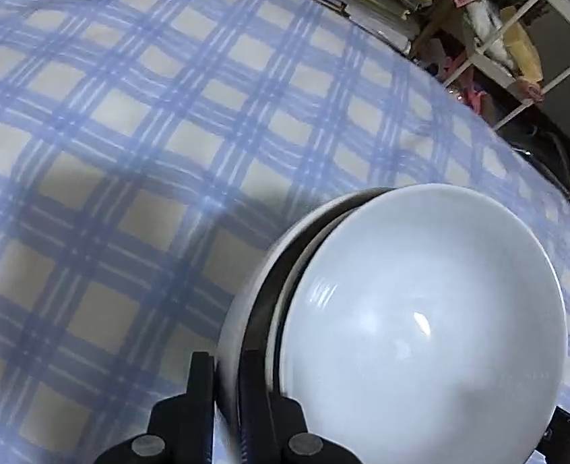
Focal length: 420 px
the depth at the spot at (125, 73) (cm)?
about 24.5 cm
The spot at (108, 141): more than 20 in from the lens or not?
no
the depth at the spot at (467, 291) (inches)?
about 6.2 in
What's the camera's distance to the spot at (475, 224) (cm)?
about 14.5 cm
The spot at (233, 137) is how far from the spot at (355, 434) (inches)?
about 7.4 in
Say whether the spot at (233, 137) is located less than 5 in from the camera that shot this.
no
